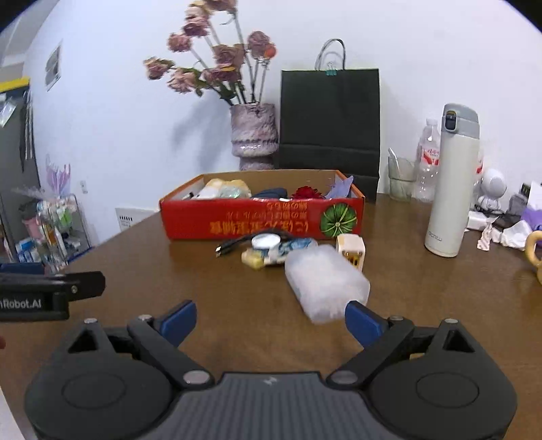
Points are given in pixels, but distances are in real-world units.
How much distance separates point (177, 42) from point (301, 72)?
33.5 cm

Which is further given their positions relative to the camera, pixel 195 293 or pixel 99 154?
pixel 99 154

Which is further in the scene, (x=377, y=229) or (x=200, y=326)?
(x=377, y=229)

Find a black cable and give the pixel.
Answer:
(227, 246)

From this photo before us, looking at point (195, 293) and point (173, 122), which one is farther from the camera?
point (173, 122)

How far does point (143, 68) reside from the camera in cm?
76.0

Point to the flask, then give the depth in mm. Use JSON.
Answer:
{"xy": [450, 182], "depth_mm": 283}

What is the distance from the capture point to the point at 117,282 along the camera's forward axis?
30.1cm

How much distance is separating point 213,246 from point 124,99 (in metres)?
0.997

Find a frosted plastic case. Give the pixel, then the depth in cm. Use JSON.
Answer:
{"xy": [327, 282], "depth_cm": 22.6}

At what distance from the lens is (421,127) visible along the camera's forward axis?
528 millimetres

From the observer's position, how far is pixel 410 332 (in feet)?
0.251

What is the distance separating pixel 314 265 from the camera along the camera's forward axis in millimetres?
255

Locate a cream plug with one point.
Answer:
[351,255]

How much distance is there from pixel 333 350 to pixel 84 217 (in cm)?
182.9

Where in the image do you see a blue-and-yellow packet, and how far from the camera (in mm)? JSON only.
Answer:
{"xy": [274, 254], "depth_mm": 326}

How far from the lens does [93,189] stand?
1.220 metres

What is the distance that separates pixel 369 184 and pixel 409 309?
38.2cm

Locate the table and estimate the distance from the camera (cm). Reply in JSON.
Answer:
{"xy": [135, 257], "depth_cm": 36.7}

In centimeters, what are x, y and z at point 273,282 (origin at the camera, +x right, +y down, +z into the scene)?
(0.2, 4.6, 29.8)

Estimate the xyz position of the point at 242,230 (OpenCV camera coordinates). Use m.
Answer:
(-0.045, -0.020, 0.390)

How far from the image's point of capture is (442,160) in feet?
0.934

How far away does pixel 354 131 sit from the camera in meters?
0.515
